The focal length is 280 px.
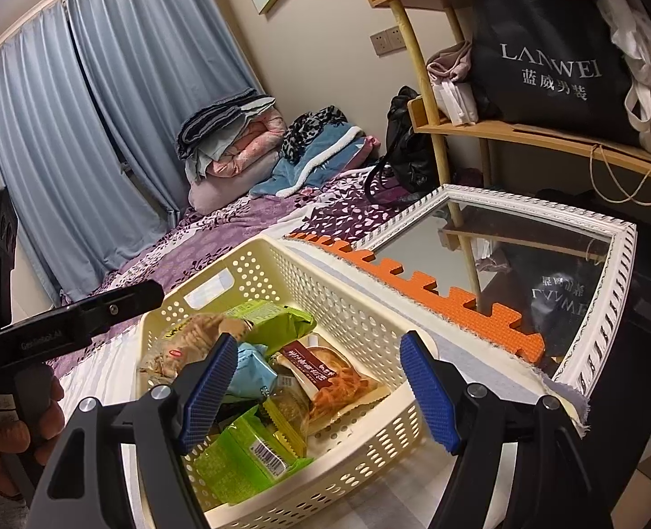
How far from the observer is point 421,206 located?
1.654 feet

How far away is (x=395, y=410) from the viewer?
10.7 centimetres

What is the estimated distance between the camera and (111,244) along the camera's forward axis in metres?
1.310

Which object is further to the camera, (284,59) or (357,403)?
(284,59)

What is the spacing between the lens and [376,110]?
3.259 ft

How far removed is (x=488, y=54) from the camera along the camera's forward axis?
321mm

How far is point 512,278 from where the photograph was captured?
278 mm

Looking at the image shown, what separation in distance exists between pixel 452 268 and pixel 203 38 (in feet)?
6.269

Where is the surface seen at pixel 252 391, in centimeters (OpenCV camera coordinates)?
(-5.3, 9.4, 18.5)

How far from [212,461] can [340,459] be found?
0.106 meters

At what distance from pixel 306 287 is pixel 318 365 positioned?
0.074 metres

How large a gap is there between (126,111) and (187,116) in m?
0.416

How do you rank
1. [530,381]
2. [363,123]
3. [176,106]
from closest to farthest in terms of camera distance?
[530,381], [363,123], [176,106]

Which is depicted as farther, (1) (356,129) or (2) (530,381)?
(1) (356,129)

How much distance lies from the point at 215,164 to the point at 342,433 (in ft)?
4.360

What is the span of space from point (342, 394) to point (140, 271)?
1290 mm

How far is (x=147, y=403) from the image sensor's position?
6.4 cm

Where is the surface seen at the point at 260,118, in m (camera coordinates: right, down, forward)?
(-0.331, -0.748, 1.253)

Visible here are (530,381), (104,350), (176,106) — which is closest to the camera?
(530,381)

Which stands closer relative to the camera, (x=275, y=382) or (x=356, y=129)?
(x=275, y=382)

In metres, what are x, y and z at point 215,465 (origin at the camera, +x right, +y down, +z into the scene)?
(-0.073, 0.134, 0.138)

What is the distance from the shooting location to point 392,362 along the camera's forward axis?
0.179 m

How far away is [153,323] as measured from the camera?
29.1cm
